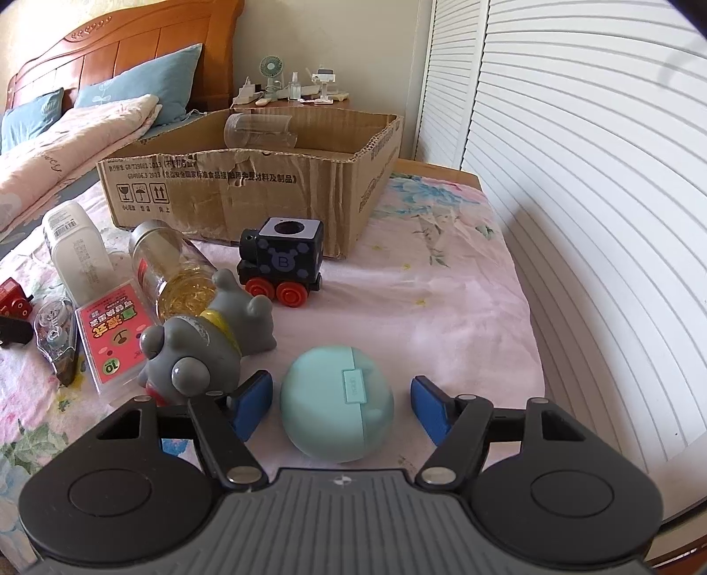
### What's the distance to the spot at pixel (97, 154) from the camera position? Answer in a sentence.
The spot at pixel (97, 154) lies at roughly 711 mm from the camera.

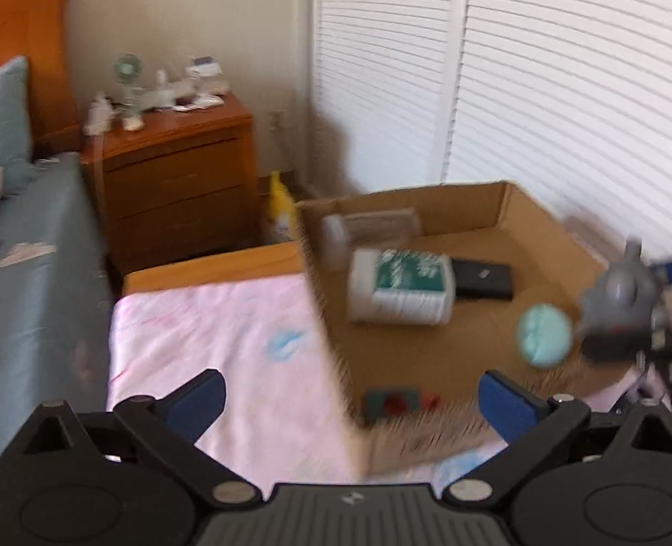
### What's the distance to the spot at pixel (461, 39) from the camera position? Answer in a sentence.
The spot at pixel (461, 39) lies at roughly 656 mm from the camera.

